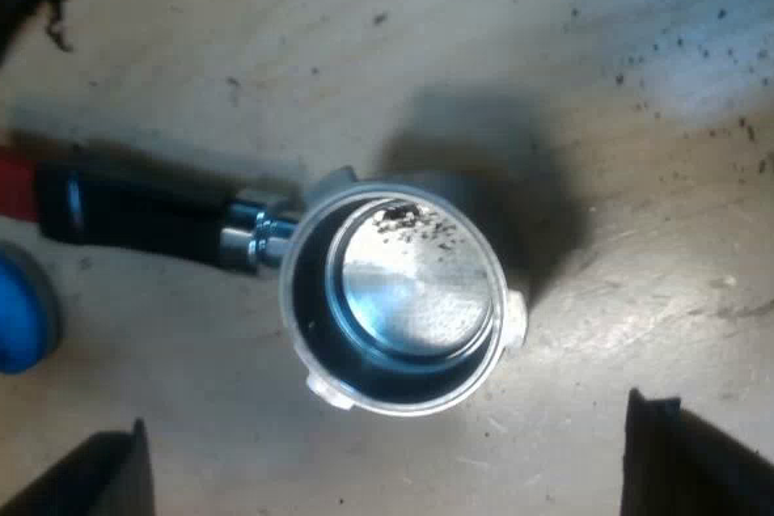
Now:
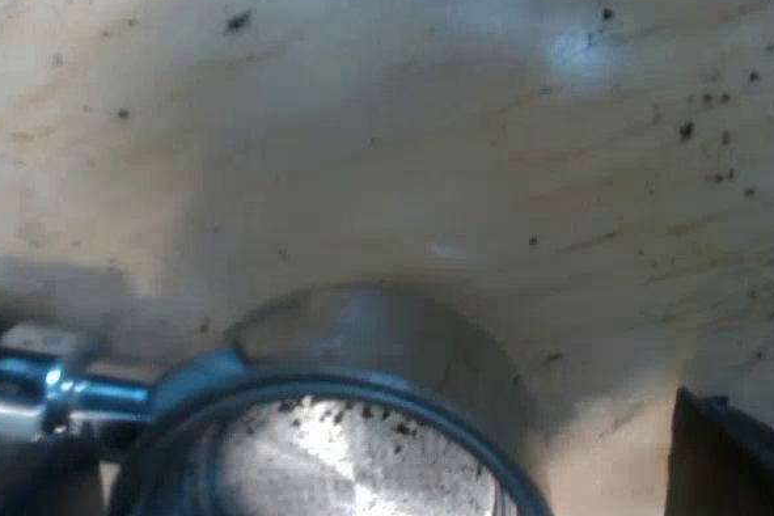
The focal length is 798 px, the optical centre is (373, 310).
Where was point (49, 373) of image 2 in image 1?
[259, 214]
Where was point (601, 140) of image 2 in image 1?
[572, 85]
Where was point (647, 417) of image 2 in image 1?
[601, 259]
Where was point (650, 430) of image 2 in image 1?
[603, 271]
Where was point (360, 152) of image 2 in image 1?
[440, 93]
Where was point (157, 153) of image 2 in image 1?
[330, 95]
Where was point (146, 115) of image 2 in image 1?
[326, 72]
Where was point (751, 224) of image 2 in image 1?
[658, 136]
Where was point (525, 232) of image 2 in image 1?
[530, 141]
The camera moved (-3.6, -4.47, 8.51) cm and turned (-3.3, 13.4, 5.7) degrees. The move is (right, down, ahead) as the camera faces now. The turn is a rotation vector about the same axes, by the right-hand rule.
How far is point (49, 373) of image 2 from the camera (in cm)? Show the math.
In image 1: (259, 214)
Lens distortion: small
Without the rotation = (259, 214) rotated by (3.3, -13.4, -5.7) degrees = (44, 181)
Shift in y = 181 - 373 = -192 px
Pixels from centre = 181 - 310 = -129 px
Depth = (focal length · move down - pixels from centre · move ahead) / shift = (798 · (-4.47) - (-129) · 8.51) / (-192) = (-3567.06 - (-1097.79)) / (-192) = -2469.27 / (-192) = 12.9 cm
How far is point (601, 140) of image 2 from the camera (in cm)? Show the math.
In image 1: (572, 85)
Lens distortion: small
Without the rotation = (572, 85) rotated by (3.3, -13.4, -5.7) degrees = (358, 32)
Shift in x = 358 - 601 = -243 px
Pixels from centre = 358 - 373 = -15 px
Depth = (focal length · move right - pixels from centre · move ahead) / shift = (798 · (-3.6) - (-15) · 8.51) / (-243) = (-2872.8 - (-127.65)) / (-243) = -2745.15 / (-243) = 11.3 cm
